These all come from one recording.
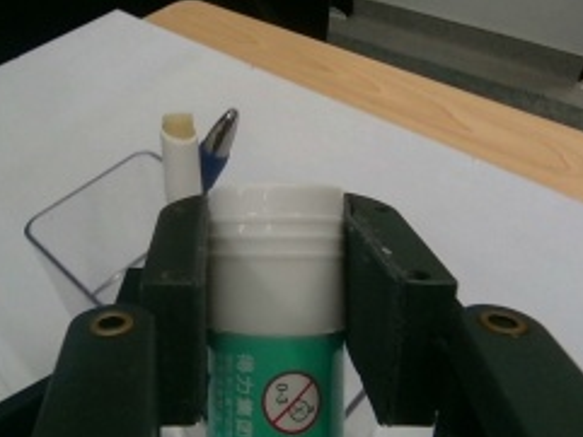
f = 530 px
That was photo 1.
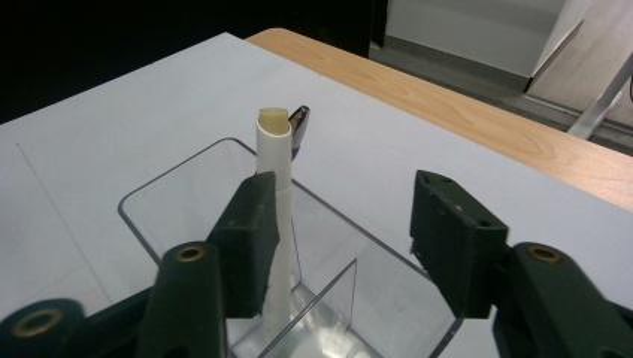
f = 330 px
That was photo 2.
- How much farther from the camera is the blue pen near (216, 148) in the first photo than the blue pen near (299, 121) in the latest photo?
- 3.1 inches
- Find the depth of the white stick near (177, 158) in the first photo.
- About 6.6 inches
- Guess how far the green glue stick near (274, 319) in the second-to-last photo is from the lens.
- About 3.3 inches
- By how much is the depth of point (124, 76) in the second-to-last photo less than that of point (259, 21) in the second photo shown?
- 15.8 inches
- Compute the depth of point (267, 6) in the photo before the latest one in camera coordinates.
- About 47.2 inches
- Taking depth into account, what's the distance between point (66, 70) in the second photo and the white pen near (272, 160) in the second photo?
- About 25.7 inches
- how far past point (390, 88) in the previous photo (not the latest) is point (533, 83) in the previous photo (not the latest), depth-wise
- About 45.6 inches
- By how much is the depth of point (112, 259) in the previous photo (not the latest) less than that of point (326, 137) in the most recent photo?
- 3.6 inches
